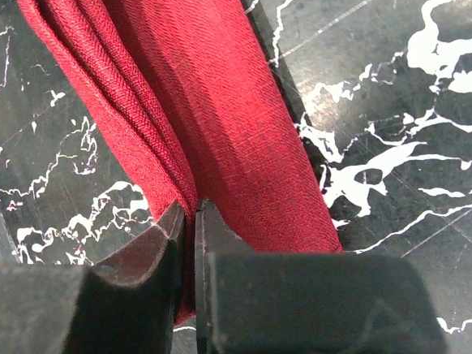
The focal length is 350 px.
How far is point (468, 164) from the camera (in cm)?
11.0
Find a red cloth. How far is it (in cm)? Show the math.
Position in the image: (141, 25)
Endpoints: (106, 139), (264, 59)
Apparent span = √((264 − 106)² + (139 − 59)²) = 177 px
Actual span ≈ 7.7 cm
Distance from the camera = focal length × actual span ÷ apparent span = 350 × 7.7 ÷ 177 = 15.2 cm
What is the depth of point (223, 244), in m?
0.091
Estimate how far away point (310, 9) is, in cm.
12.4
